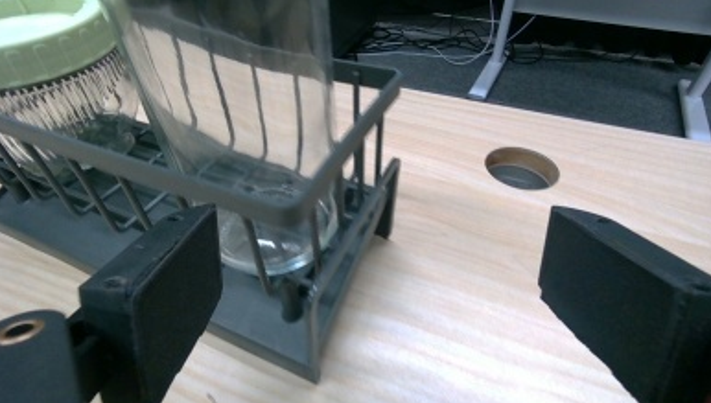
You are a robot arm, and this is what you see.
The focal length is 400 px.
I want the one farther from the camera, the spot at (x=260, y=333) or the rack at (x=260, y=203). Answer: The spot at (x=260, y=333) is the more distant one.
Checking: how far is the jar at (x=19, y=37) from my camera right now? Answer: Roughly 15.2 cm.
How far away from the viewer does the bottle at (x=233, y=69) sit? Answer: Depth: 10.3 cm.
How far away from the viewer does the spot at (x=658, y=391) sit? Answer: The camera is 6.6 cm from the spot at (x=658, y=391).
Say the depth of the spot at (x=638, y=179). Answer: I'd say 27.5 cm.
Distance to the spot at (x=570, y=166) exceeds distance to the spot at (x=201, y=254) by how much? Answer: The spot at (x=570, y=166) sits 20.3 cm further back.
